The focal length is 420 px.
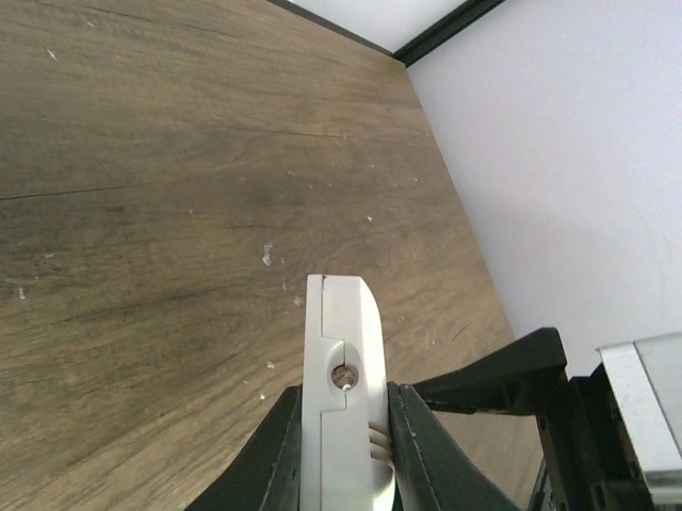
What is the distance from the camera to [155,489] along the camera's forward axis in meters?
0.22

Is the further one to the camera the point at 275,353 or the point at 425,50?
the point at 425,50

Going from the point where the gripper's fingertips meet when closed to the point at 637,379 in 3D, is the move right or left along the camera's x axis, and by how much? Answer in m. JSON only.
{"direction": "right", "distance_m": 0.082}

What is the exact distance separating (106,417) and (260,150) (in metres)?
0.25

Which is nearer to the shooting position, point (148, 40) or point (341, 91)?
point (148, 40)

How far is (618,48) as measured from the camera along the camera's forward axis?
0.63 metres

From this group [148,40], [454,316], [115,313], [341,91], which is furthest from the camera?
[454,316]

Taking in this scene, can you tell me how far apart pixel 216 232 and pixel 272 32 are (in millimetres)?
275

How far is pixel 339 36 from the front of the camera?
58.9 centimetres

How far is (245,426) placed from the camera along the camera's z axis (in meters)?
0.27

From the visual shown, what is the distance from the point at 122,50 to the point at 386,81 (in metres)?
0.45

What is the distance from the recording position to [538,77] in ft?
2.27

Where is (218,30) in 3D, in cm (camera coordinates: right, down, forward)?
(-11.9, -21.5, 38.9)

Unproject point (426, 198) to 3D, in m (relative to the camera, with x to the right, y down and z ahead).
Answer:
(0.123, -0.092, 0.634)

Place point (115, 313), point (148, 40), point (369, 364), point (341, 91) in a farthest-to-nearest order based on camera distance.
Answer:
1. point (341, 91)
2. point (148, 40)
3. point (115, 313)
4. point (369, 364)

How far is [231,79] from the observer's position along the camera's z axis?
38.0 cm

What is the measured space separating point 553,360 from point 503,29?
2.344 feet

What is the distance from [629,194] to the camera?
2.130ft

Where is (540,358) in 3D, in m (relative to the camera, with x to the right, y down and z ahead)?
(0.084, 0.043, 0.178)

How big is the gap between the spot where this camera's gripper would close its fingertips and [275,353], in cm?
22.7

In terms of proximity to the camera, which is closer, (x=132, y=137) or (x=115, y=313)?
(x=115, y=313)

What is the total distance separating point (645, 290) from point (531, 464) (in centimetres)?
33.0

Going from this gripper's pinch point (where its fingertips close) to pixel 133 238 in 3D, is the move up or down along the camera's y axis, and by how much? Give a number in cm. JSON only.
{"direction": "up", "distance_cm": 4.7}

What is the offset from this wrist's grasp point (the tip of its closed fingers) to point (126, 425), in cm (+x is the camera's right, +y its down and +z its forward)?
(-11.7, 5.4, 12.5)

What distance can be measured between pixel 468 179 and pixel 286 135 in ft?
1.53

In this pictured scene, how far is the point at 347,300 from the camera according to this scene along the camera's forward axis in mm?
94

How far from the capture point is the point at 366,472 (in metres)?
0.07
